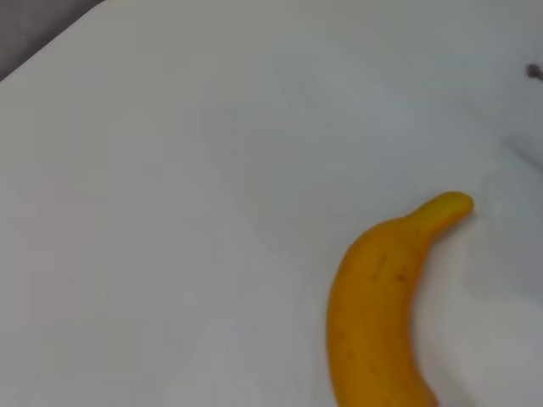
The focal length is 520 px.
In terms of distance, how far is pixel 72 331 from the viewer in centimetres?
29.5

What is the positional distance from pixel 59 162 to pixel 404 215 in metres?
0.239

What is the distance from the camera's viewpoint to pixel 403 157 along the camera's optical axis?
10.43 inches

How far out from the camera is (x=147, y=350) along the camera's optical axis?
272 millimetres

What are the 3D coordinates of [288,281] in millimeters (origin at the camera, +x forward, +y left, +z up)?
(259, -11, -38)

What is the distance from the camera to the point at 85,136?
1.187ft

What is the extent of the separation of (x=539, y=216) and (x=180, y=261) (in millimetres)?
179

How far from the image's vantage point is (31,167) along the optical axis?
0.368 m

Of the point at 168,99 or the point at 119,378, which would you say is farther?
the point at 168,99

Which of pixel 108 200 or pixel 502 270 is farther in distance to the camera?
pixel 108 200

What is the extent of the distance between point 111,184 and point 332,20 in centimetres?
17.3

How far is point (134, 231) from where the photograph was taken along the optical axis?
0.310 metres

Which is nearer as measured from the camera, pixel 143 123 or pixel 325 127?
pixel 325 127

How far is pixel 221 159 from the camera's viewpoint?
309 millimetres

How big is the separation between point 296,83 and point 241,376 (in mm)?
171

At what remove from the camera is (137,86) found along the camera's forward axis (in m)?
0.365

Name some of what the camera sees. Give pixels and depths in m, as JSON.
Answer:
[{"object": "banana", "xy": [377, 314], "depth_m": 0.207}]

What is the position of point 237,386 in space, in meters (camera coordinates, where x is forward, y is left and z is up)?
(0.246, 0.014, -0.086)
